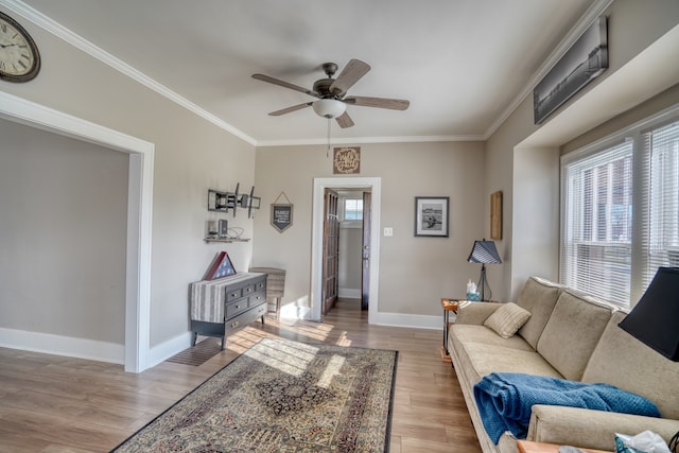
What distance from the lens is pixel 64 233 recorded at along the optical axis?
3.20 metres

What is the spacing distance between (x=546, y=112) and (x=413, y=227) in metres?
2.29

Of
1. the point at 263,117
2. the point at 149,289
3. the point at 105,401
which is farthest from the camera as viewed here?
the point at 263,117

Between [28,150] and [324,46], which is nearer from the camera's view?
[324,46]

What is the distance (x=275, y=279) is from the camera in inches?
178

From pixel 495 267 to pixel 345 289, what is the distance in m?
3.25

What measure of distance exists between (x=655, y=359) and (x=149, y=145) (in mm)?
3690

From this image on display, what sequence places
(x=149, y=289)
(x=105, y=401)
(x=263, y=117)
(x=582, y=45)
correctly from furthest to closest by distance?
1. (x=263, y=117)
2. (x=149, y=289)
3. (x=105, y=401)
4. (x=582, y=45)

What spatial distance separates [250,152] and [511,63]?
3519 millimetres

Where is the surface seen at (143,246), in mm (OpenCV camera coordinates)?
(-1741, 179, 2836)

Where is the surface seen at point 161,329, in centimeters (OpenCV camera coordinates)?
(-173, 100, 310)

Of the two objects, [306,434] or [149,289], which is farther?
[149,289]

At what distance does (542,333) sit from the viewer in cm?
233

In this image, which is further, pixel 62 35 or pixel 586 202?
pixel 586 202

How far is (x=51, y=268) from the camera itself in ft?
10.7

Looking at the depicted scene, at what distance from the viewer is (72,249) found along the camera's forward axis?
3.18 m

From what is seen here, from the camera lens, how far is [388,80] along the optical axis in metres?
2.76

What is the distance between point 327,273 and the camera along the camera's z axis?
4977 mm

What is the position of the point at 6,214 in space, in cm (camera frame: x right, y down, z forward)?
(-351, -12, 336)

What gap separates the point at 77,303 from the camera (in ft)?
10.4

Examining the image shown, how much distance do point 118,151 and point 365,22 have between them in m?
2.42

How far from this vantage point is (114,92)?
258cm

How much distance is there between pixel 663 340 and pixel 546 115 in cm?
197
